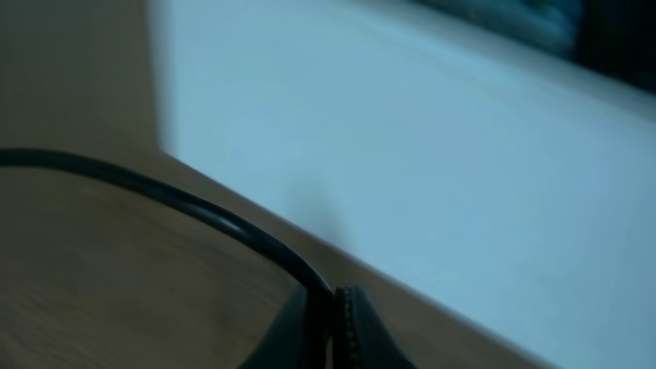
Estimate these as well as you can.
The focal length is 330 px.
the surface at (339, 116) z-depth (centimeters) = 47.2
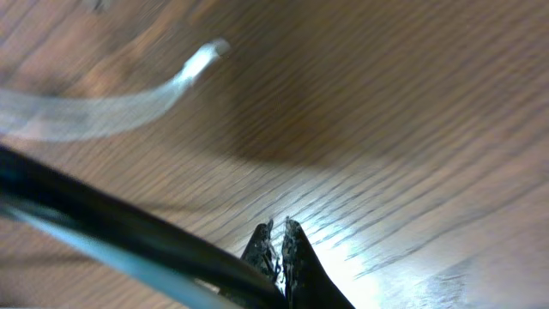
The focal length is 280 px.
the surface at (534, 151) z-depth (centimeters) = 13.0
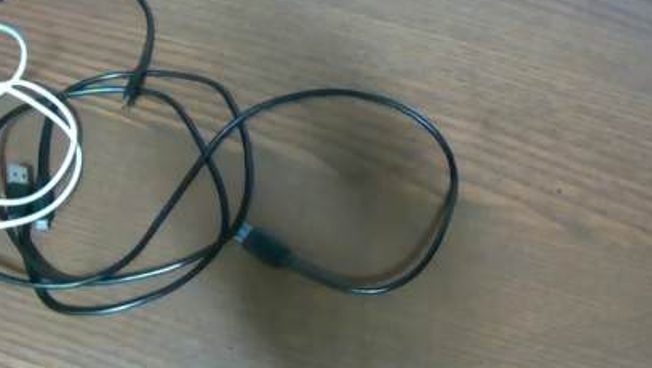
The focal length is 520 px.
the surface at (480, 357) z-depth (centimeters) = 32.1
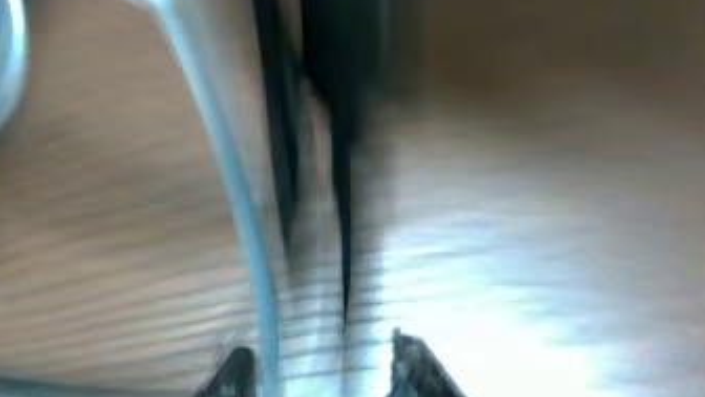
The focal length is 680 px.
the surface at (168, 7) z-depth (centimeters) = 15.7
